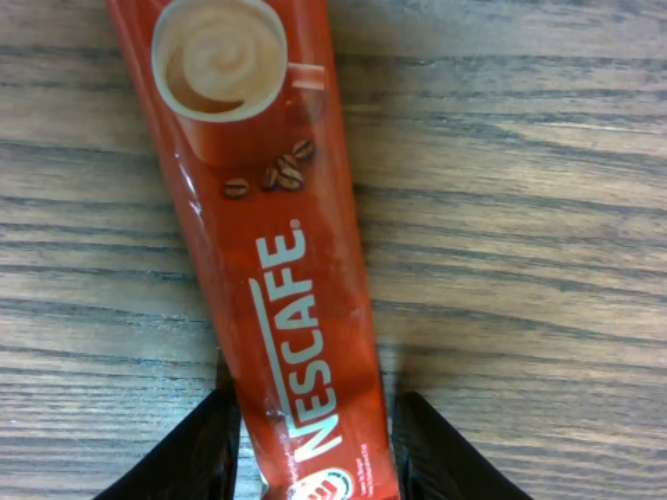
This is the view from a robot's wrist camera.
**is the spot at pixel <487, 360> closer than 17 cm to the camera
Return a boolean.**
True

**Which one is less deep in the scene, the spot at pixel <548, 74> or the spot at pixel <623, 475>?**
spot at pixel <548, 74>

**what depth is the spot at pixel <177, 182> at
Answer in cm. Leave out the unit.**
6.9

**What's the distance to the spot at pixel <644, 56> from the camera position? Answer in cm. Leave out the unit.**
7.4

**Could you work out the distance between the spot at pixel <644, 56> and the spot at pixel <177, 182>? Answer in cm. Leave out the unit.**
7.8

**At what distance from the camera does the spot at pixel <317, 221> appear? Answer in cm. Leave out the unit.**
7.3

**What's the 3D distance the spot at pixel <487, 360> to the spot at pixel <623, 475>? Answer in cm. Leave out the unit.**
5.4

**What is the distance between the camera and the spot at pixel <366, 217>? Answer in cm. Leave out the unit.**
8.1

